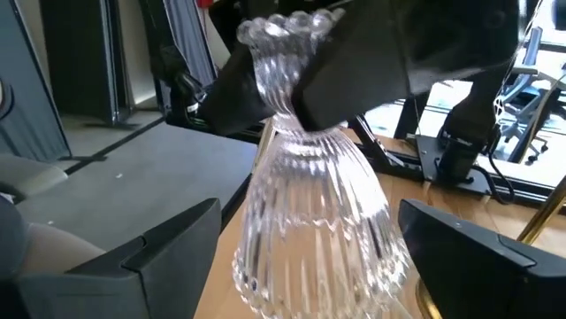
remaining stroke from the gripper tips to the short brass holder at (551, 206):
1.0 inches
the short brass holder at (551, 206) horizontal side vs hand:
right
